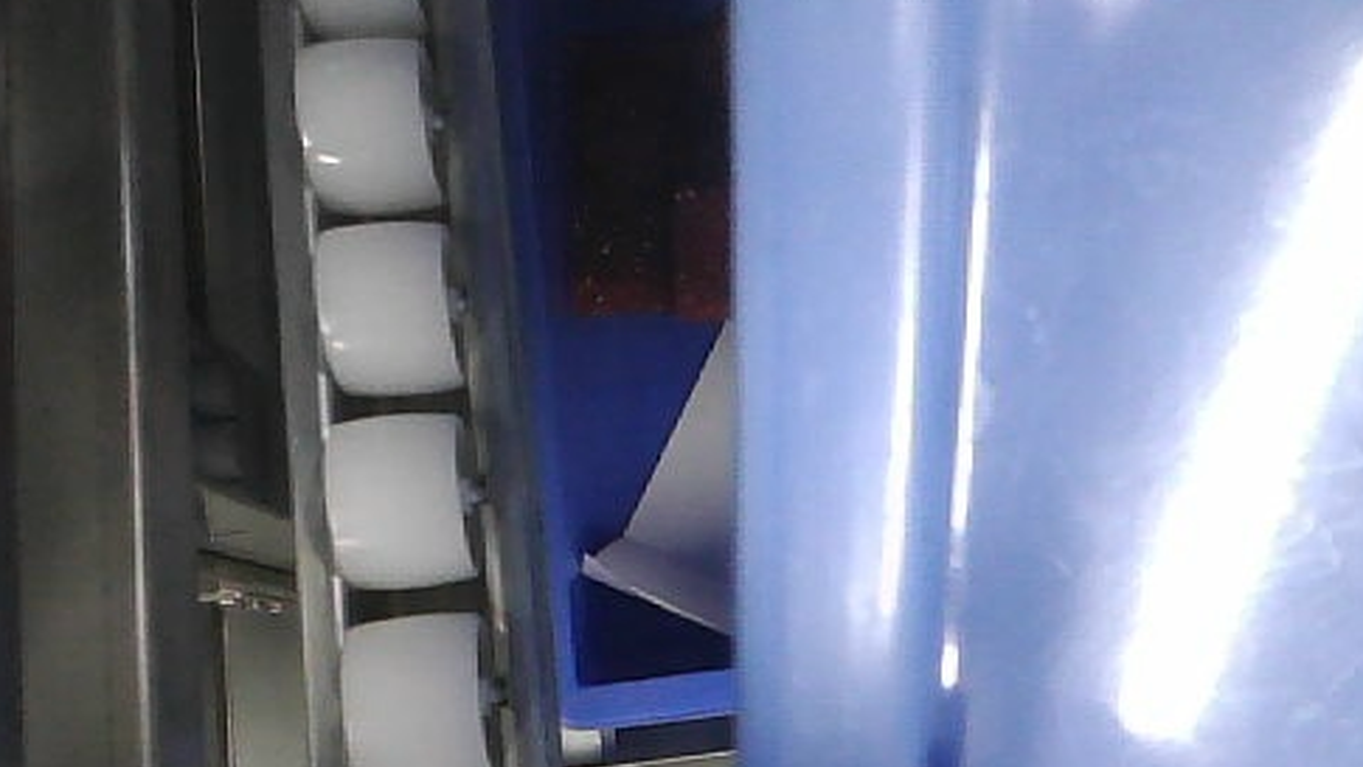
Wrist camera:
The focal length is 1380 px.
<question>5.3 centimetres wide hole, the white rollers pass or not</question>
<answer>Yes</answer>
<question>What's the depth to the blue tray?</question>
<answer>The estimated depth of the blue tray from the camera is 15.1 centimetres.</answer>
